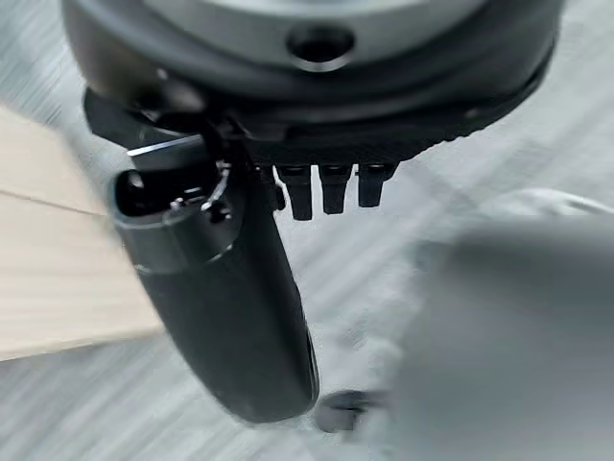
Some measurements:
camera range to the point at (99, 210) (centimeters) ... 69.1
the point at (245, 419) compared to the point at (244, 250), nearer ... point at (244, 250)
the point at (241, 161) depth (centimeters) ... 6.1
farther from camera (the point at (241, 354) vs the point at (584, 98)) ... point at (584, 98)
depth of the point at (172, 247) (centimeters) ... 5.5
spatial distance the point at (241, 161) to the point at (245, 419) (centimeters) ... 7.8
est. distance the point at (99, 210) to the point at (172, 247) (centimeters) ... 78.9
